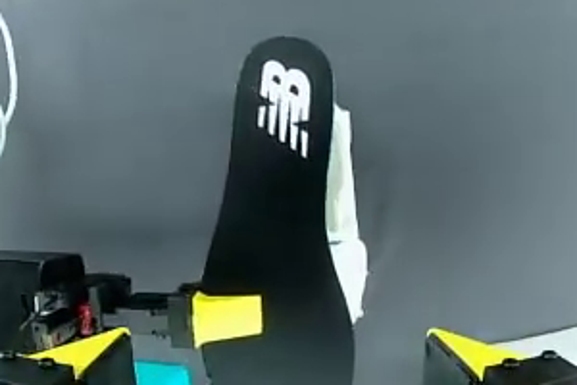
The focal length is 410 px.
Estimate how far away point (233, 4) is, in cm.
53.3
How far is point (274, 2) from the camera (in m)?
0.526
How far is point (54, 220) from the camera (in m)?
0.558
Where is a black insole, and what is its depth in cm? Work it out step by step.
Location: (281, 380)
Edge pixels: (209, 250), (328, 247)
Size in the image = √((328 − 209)² + (250 − 247)²) = 119 px
Real size ≈ 6.7 cm
Depth = focal length × real size ÷ size in the image = 410 × 6.7 ÷ 119 = 23.1 cm
